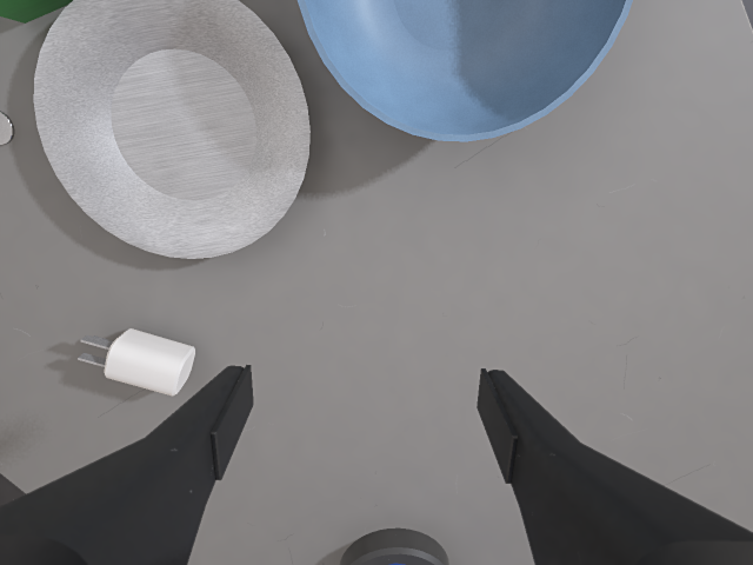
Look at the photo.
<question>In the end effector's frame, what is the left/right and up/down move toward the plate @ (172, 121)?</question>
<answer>Left by 10.7 cm; up by 7.1 cm.</answer>
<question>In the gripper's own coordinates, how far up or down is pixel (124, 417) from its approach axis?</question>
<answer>Down by 12.2 cm.</answer>
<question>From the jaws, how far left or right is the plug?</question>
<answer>Left by 13.3 cm.</answer>
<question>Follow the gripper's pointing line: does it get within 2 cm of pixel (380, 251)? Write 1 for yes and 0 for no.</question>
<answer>1</answer>
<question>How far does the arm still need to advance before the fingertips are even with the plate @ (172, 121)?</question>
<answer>Roughly 15.4 cm.</answer>
